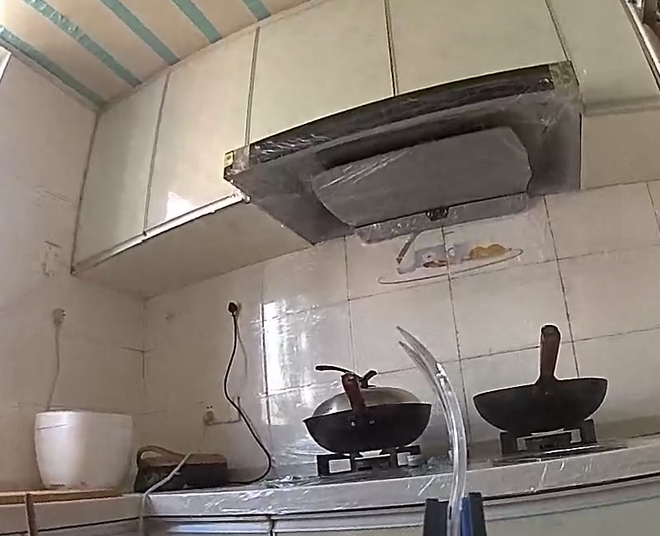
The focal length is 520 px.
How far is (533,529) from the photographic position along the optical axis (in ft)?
2.438

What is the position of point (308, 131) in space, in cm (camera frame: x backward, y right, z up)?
(-127.9, -6.4, 34.4)

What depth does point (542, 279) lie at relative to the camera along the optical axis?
1428mm

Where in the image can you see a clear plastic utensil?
[452,430]

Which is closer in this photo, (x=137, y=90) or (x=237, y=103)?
(x=237, y=103)

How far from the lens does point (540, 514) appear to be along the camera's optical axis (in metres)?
0.746

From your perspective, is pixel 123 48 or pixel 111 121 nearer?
pixel 123 48

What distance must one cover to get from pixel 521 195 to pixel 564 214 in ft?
0.473

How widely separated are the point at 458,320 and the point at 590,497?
813mm

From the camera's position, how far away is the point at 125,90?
1968 millimetres

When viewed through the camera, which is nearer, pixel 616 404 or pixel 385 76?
pixel 616 404

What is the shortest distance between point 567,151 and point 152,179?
129.8cm

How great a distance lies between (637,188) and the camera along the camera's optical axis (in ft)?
4.535

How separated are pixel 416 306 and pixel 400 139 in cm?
53.6

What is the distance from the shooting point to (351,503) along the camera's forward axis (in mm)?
893

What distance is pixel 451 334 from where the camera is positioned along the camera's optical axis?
1.495 meters

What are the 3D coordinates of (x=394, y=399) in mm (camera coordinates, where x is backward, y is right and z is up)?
(-1159, 146, -302)

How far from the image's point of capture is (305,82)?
150.7 cm
